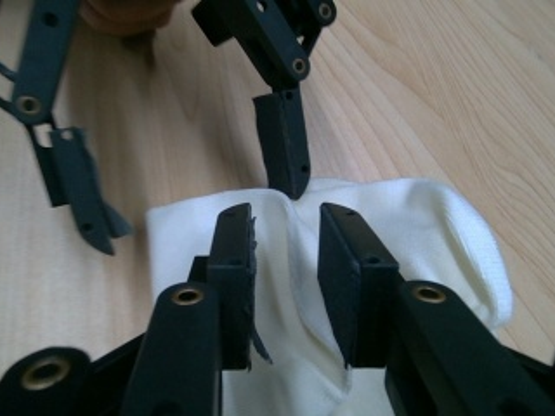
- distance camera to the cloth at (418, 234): 4.7 inches.
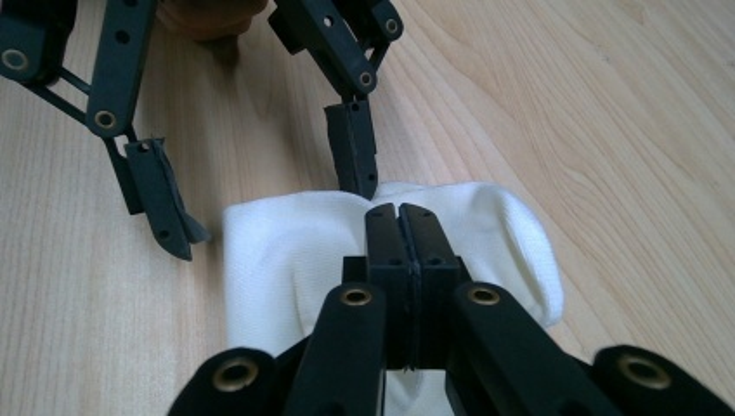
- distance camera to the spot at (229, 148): 6.5 inches.
